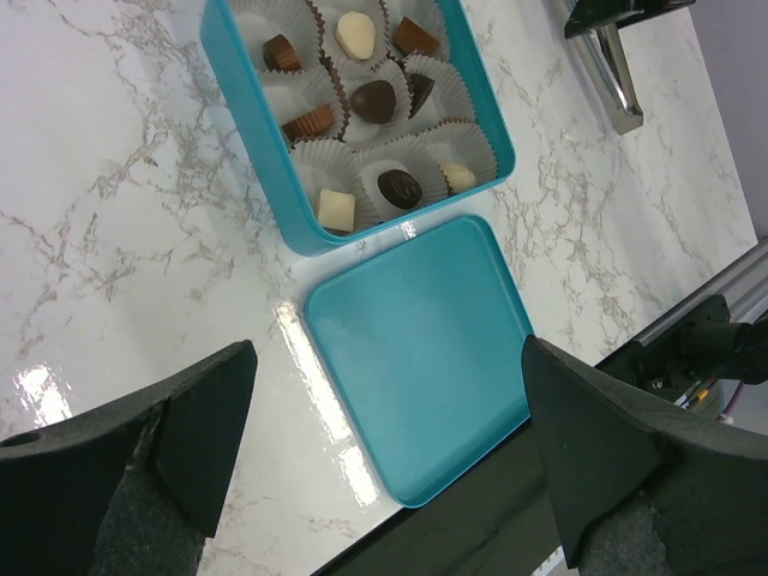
Query: What is the projected distance from the fingertips to the rounded brown chocolate at (x=375, y=101) along the approach direction? A rough figure will do. Tell me briefly.
Result: 256mm forward.
Query: What is the projected distance from the fingertips to the lid at (x=420, y=330) along the approach direction? A rough figure will do. Tell me briefly.
Result: 138mm forward.
Query: Should you shift left or right to be lined up with the lid at (x=420, y=330)? Tell me briefly.
Result: Confirmed: right.
Query: pointing line of jaws within 30mm of the rounded brown chocolate at (x=375, y=101)
True or false?
Result: False.
